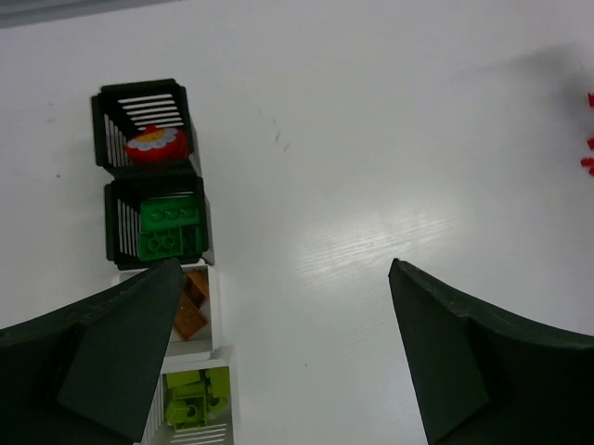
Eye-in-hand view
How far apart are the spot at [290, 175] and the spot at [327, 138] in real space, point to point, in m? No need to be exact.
About 0.07 meters, straight-line.
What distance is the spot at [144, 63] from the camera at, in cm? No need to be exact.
I'd say 45 centimeters.
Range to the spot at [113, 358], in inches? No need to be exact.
About 4 inches.
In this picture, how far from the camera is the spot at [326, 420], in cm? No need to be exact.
Around 40 centimeters.
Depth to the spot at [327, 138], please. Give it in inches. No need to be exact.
It's about 18 inches away.
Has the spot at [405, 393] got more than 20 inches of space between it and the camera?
no
